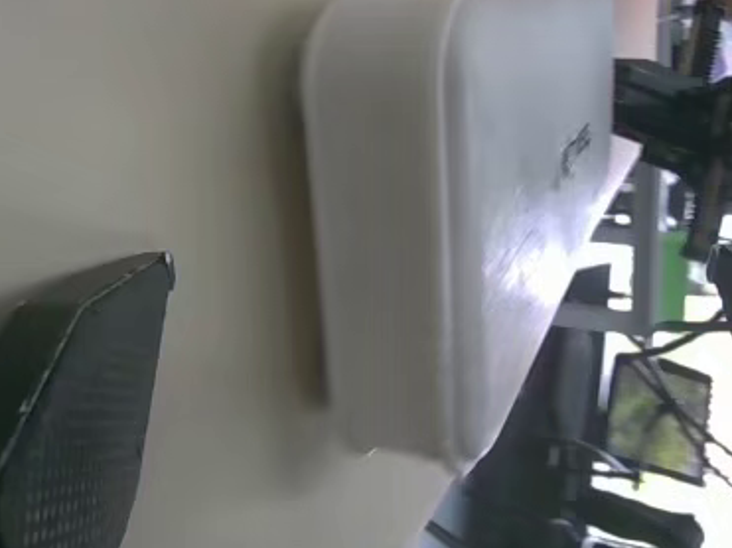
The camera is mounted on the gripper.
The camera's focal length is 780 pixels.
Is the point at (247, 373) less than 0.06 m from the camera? no
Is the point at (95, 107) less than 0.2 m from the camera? yes
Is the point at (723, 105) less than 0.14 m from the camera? no
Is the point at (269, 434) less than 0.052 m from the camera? no
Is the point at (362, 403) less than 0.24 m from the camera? yes
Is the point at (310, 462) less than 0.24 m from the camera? yes
